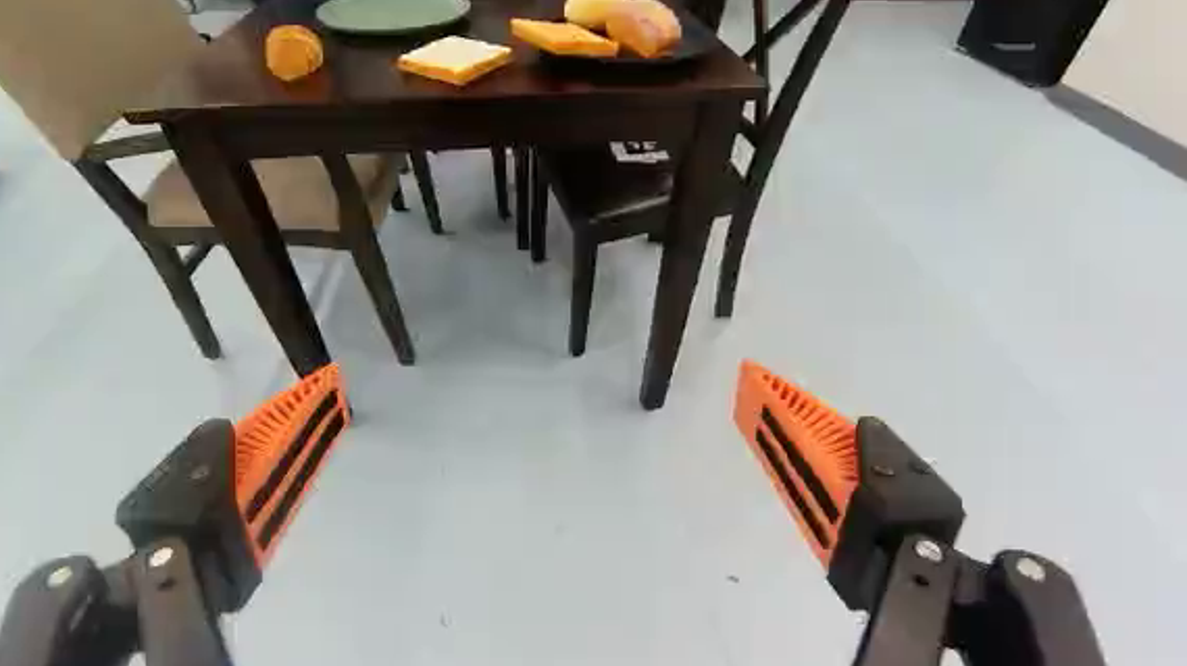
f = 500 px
1. Width across the smooth yellow bun near <642, 23>, please. Answer in mm. No need to be exact.
76 millimetres
2. Measure the smooth yellow bun near <642, 23> to the bread slice near <554, 38>, straight line. Answer in mm. No need to be exact.
125 millimetres
3. Which is farther out, the bread slice near <554, 38> or the green plate?
the green plate
